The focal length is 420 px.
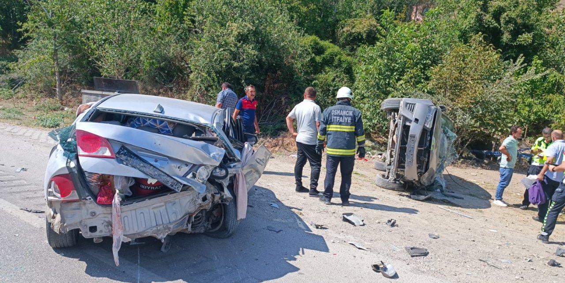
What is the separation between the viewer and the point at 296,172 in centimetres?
718

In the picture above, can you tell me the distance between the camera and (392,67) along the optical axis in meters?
12.3

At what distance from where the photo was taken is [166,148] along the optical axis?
377 cm

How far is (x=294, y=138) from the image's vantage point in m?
11.8

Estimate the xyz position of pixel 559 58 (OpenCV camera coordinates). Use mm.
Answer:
(10479, -3148, 15820)

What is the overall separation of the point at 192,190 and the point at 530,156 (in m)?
10.6

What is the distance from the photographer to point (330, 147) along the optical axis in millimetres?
6418

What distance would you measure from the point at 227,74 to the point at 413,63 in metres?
5.58

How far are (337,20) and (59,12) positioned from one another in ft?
43.3

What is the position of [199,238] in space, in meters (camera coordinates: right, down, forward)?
(-0.96, 1.11, 4.83)

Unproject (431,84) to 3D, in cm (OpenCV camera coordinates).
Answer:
(397, -153, 1117)

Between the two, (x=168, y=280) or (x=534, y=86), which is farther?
(x=534, y=86)

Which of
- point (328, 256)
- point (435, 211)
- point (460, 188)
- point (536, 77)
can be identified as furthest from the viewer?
point (536, 77)

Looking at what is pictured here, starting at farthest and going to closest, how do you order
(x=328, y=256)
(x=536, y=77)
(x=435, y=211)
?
(x=536, y=77) > (x=435, y=211) > (x=328, y=256)

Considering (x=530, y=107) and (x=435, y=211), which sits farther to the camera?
(x=530, y=107)

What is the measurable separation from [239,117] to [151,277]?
11.3ft

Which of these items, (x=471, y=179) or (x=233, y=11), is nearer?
(x=471, y=179)

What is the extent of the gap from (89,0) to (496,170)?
1437cm

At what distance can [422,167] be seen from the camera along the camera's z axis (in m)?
7.45

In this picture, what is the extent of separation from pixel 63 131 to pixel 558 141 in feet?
23.3

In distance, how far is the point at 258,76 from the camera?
536 inches

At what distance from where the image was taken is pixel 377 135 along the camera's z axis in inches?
490

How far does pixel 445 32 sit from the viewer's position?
1458 centimetres
